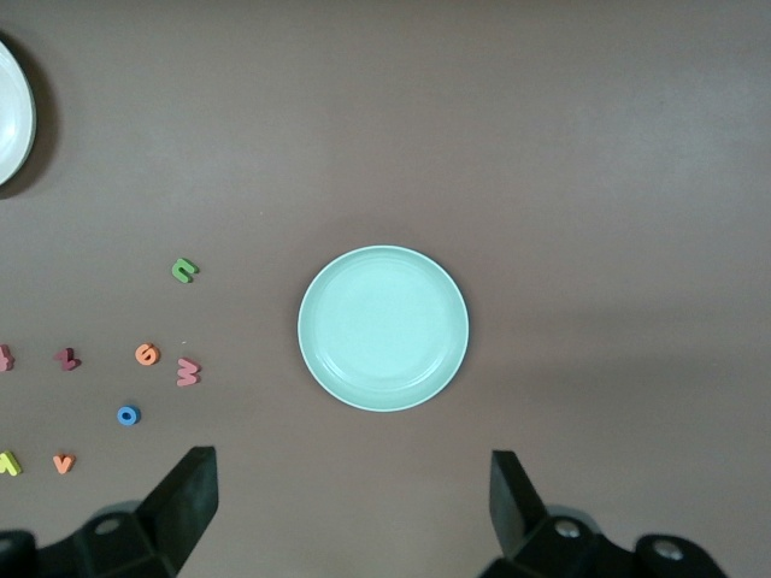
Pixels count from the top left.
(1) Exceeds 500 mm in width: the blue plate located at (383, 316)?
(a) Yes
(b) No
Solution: b
